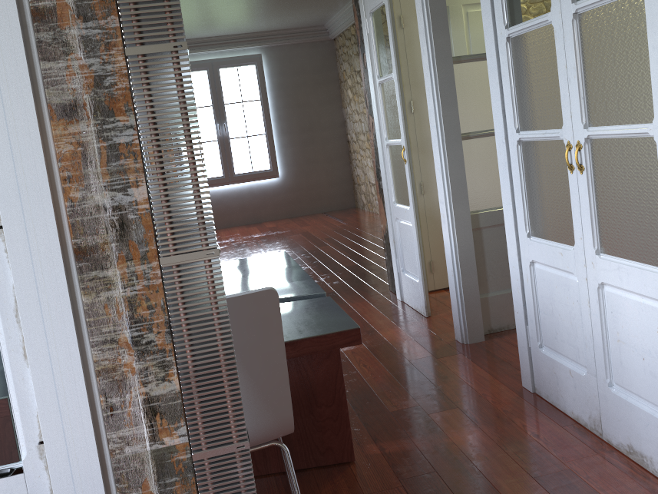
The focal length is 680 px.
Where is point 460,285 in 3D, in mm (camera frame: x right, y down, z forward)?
(740, 215, 3840)

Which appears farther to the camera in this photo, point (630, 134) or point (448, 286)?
point (448, 286)

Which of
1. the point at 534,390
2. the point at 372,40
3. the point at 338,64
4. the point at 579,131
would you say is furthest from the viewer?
the point at 338,64

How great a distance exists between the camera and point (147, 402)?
4.48 feet

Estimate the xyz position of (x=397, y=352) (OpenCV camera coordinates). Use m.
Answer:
(0.39, 0.60, 3.93)

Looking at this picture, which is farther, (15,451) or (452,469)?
(452,469)

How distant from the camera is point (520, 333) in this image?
10.2 ft

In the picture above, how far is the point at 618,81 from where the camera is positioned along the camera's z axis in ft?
7.02

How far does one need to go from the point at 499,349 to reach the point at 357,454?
4.22ft

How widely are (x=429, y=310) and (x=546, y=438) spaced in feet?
6.13

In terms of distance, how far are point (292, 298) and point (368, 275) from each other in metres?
3.32

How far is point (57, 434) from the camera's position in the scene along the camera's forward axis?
1350mm

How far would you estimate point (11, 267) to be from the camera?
4.23 ft

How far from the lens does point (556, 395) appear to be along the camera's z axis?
2918 millimetres

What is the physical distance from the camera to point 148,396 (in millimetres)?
1363

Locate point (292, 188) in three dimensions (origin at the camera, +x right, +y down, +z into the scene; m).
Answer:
(-0.59, -0.96, 11.13)

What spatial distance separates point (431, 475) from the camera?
2.55 meters

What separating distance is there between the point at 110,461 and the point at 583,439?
1.92 meters

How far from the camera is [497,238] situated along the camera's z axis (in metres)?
3.96

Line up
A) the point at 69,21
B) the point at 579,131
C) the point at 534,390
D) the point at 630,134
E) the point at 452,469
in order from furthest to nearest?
the point at 534,390
the point at 452,469
the point at 579,131
the point at 630,134
the point at 69,21

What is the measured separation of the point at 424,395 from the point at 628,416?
1.05m

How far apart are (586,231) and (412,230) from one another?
2.10 m

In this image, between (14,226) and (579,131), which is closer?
(14,226)
